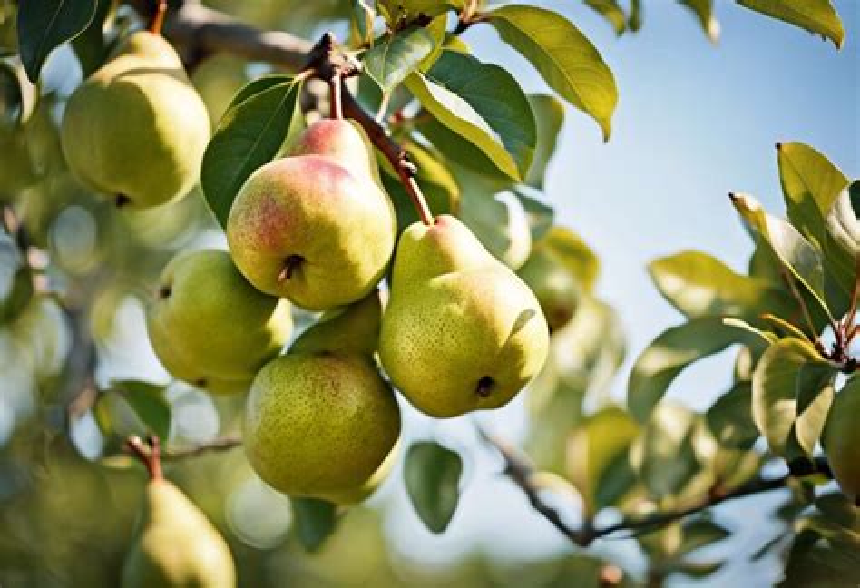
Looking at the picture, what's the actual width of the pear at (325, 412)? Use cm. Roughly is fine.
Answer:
7 centimeters
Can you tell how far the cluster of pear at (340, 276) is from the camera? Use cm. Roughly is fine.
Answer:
76 centimeters
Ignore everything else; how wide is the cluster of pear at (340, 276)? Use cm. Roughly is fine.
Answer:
17 centimeters
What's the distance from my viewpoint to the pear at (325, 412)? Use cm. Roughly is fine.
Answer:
77 centimeters
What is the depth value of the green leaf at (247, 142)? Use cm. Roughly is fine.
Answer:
81 centimeters
